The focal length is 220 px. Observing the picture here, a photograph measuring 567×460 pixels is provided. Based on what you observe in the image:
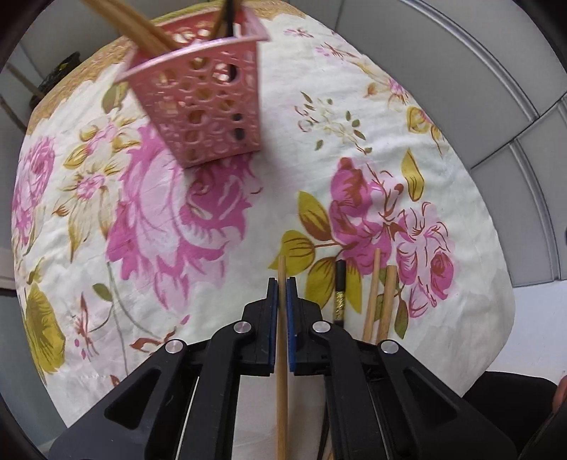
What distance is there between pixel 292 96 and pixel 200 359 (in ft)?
0.71

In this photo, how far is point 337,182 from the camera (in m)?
0.16

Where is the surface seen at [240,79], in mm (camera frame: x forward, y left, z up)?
(93, 23, 80)

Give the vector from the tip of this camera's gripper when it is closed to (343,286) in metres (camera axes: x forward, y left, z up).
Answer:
(0.012, -0.041, -0.003)

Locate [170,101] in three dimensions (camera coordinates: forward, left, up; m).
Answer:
(0.090, 0.061, 0.070)

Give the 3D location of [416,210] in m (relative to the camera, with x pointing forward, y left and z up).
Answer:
(0.162, -0.114, 0.018)

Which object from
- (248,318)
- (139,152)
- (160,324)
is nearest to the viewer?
(248,318)

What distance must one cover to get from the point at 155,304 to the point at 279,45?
0.32m

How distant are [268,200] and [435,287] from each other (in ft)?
0.51

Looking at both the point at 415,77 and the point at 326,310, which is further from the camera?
the point at 415,77

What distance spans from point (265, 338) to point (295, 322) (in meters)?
0.02

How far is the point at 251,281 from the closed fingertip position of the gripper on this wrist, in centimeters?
2.4

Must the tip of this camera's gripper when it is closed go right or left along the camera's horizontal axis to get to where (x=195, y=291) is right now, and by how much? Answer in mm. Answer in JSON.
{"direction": "left", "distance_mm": 60}

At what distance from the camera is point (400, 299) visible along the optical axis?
0.14m

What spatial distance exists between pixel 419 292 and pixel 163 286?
195mm

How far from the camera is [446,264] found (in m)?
0.15

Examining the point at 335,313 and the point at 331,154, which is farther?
the point at 331,154

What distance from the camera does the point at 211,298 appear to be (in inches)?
5.36

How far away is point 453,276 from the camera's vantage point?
149 millimetres

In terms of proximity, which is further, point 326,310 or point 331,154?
point 331,154

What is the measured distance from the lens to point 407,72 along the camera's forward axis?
47.2 cm

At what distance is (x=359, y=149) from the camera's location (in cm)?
17.1

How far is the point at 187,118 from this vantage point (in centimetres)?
10.9

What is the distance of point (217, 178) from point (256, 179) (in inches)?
1.17

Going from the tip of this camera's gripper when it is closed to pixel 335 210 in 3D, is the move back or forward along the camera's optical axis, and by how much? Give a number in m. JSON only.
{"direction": "forward", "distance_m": 0.026}

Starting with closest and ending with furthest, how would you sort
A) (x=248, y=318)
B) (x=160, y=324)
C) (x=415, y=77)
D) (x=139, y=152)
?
(x=248, y=318) → (x=160, y=324) → (x=139, y=152) → (x=415, y=77)

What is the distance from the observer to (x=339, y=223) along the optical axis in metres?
0.15
